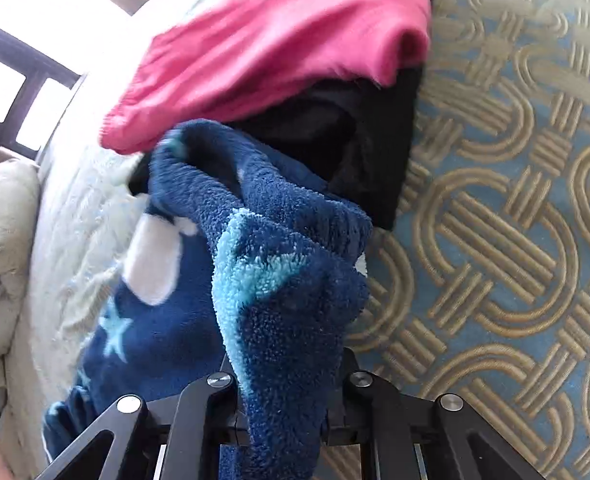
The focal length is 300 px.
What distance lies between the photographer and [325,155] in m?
0.161

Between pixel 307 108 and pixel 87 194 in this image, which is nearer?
pixel 307 108

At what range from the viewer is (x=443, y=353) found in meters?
0.125

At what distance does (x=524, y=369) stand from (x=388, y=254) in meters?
0.095

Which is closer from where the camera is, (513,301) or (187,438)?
(187,438)

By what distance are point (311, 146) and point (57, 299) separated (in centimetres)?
56.0

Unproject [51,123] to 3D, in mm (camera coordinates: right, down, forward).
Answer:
(-1914, -930, 1648)

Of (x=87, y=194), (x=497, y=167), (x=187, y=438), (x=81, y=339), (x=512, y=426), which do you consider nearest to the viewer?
(x=187, y=438)

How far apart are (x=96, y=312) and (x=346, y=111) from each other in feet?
1.193

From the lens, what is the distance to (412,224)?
151 mm

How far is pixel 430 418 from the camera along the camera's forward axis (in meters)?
0.069

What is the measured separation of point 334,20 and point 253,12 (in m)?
0.096

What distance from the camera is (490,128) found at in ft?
0.463

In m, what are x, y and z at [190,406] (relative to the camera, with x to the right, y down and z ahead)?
(-0.028, 0.045, 0.068)

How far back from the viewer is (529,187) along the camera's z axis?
12.3cm

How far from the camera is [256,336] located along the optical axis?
2.83 inches

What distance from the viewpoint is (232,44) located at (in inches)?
6.89

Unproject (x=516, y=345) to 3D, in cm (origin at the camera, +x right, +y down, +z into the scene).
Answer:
(10.6, 5.0, 10.7)

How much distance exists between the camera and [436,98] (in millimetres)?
163

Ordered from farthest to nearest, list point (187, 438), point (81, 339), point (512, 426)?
point (81, 339), point (512, 426), point (187, 438)

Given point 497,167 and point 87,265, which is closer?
point 497,167

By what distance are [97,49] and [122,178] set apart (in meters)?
2.266

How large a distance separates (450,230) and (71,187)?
712 millimetres
